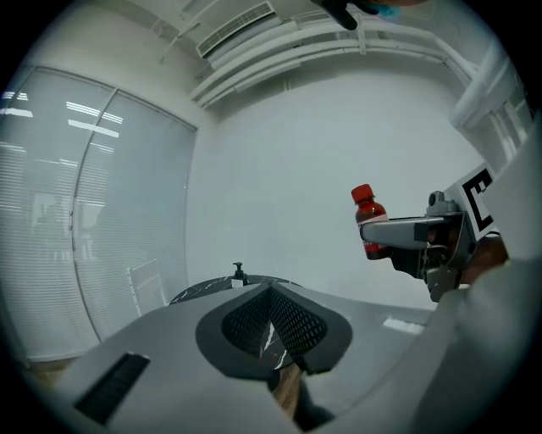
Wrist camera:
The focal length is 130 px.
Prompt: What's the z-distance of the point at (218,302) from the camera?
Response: 6.7 cm.

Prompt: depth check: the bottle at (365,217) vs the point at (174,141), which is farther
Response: The point at (174,141).

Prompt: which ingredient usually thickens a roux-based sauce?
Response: Flour

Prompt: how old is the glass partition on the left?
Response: Can't tell from the photo

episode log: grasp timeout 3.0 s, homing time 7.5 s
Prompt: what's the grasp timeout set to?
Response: 3.0 s

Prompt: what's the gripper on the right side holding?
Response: A red-capped bottle

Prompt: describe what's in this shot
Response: A fisheye view of a white-walled room with a glass partition on the left, overhead pipes, a dark gripper in the foreground, and a second gripper on the right holding a red-capped bottle.

